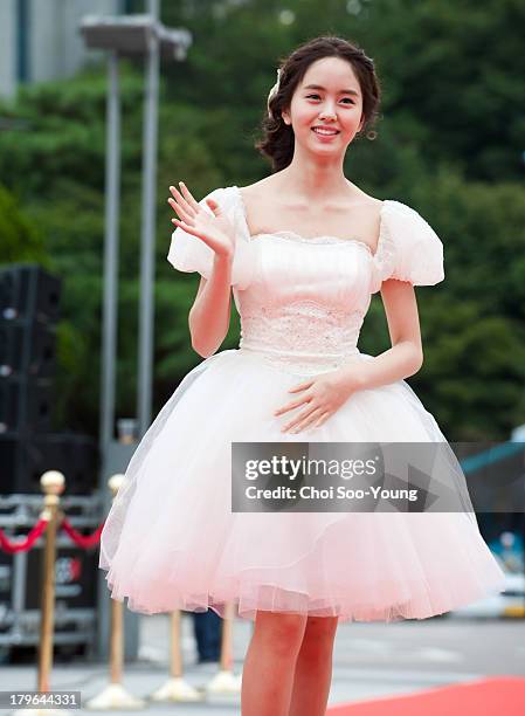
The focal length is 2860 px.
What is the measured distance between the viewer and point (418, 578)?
6.96 metres

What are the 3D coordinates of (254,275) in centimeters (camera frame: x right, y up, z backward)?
(-2, 21, -730)

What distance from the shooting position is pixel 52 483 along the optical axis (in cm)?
1441

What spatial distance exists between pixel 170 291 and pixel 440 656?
108ft

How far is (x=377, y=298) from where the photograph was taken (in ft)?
197

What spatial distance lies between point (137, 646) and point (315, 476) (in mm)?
14855

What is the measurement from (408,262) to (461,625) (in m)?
27.9

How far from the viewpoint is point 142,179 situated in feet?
206

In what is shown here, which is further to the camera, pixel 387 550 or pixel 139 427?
pixel 139 427

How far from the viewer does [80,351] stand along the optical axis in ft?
185

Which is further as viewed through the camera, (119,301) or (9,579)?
(119,301)

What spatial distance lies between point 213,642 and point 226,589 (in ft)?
46.0

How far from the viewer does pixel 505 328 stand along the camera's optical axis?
61.0 metres

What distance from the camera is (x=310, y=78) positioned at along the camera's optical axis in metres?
7.41

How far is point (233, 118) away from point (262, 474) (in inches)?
2530

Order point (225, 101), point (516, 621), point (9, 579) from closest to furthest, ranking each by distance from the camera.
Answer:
point (9, 579), point (516, 621), point (225, 101)

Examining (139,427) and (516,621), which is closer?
(139,427)

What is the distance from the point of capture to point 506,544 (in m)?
41.9

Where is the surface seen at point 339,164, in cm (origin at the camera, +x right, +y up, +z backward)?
(20, 51, -757)

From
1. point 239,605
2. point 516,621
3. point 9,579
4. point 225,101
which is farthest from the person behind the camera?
point 225,101

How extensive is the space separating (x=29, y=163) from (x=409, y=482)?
56.2m

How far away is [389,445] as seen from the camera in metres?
7.25

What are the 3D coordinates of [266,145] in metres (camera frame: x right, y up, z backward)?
(0.01, 0.59, -7.96)
